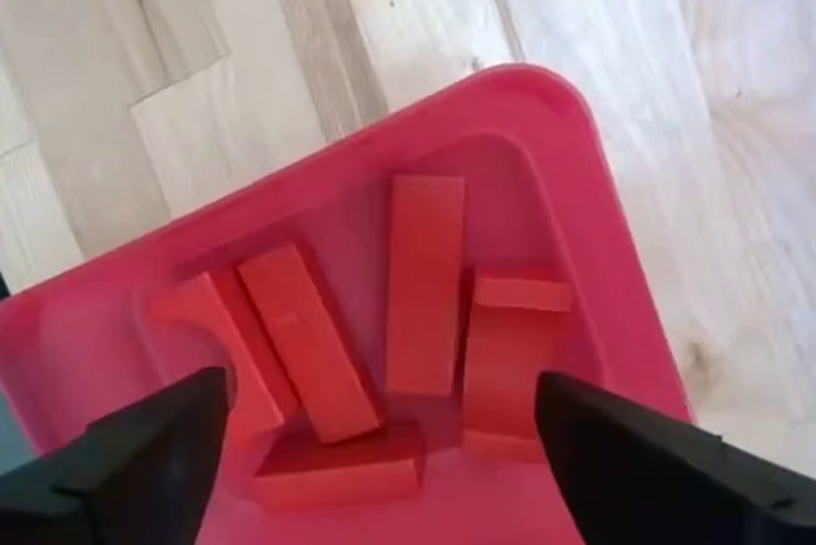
The estimated depth of the red tray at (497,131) from the camera is 7.3 inches.
Along where the gripper points, the separation between its tips and the red bar block at (365,469) is 2.3 inches.
To bring the jaws onto the red tray vertically in the wrist view, the gripper should travel 1.7 inches up.
In the gripper's frame, the red bar block at (365,469) sits relative to its pointing line, up or down, at 2.6 inches down.
The red tray is positioned to the gripper's right.
